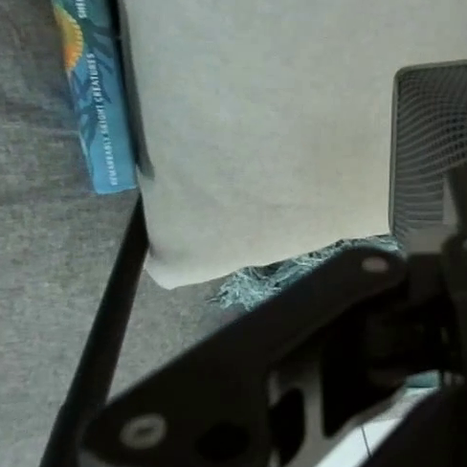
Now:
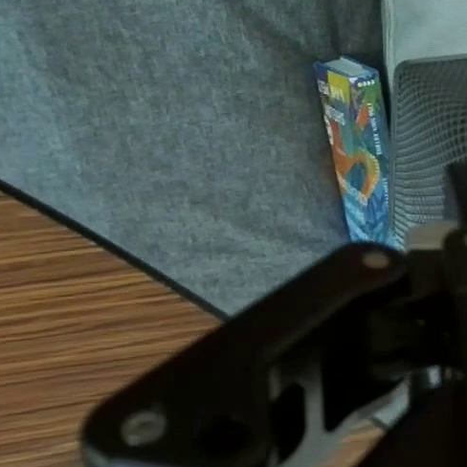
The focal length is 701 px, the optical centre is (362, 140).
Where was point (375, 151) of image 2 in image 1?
[76, 13]
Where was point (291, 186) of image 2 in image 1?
out of view
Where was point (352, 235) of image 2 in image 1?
[78, 112]
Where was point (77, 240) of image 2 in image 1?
out of view
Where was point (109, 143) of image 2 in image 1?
out of view
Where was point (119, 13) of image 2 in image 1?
out of view
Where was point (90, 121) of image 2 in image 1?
out of view
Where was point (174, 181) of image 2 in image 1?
out of view
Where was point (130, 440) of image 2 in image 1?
on the gripper
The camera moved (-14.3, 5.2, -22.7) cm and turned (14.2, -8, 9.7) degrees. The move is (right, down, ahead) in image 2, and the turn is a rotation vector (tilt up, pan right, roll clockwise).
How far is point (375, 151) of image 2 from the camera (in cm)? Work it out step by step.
Same point in image 1: (76, 13)
Lens distortion: small
Corrected for the turn = (76, 13) rotated by (-14.2, 8, -9.7) degrees = (184, 229)
Disparity in x = 184 - 375 = -191 px
Pixels from centre = 184 - 362 = -178 px
Depth = (focal length · move right - pixels from centre · move ahead) / disparity = (701 · (-14.3) - (-178) · (-22.7)) / (-191) = (-10024.3 - 4040.6) / (-191) = -14064.9 / (-191) = 73.6 cm
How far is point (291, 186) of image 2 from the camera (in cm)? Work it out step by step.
Same point in image 1: out of view, so can't triangulate
Depth by eye ≈ 87.6 cm
